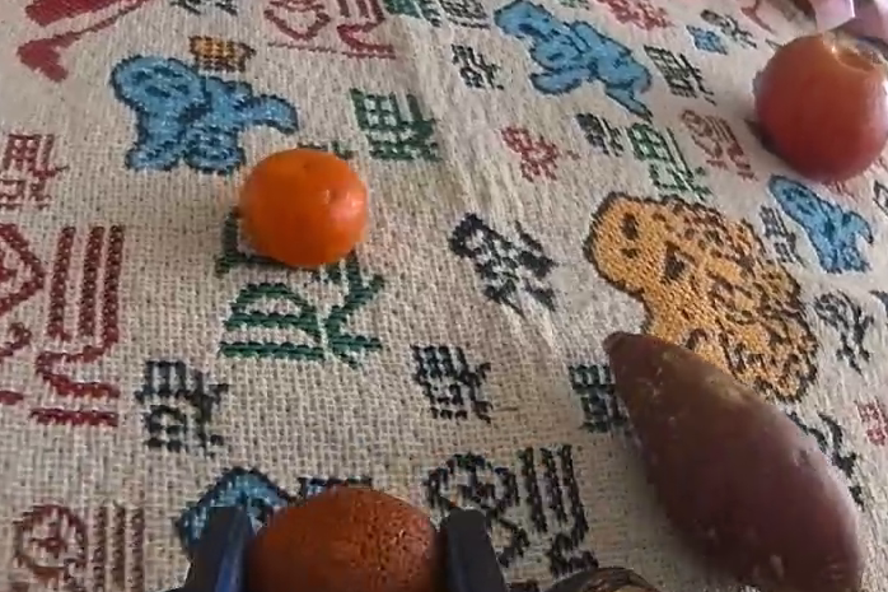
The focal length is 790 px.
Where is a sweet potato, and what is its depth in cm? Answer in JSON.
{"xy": [730, 469], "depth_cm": 16.8}
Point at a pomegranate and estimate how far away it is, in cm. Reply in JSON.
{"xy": [823, 103], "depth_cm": 28.0}
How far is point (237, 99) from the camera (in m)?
0.25
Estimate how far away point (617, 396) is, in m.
0.21
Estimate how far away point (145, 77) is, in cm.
24.5
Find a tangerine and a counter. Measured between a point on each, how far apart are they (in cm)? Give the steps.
Tangerine: pixel (307, 206), depth ~ 19.8 cm
Counter: pixel (45, 279), depth ~ 19.3 cm
Gap across the image ~ 7.0 cm
Depth gap = 19.8 - 19.3 = 0.5 cm
Total distance = sqrt(gap across the image**2 + depth gap**2) = sqrt(7.0**2 + 0.5**2) = 7.0 cm
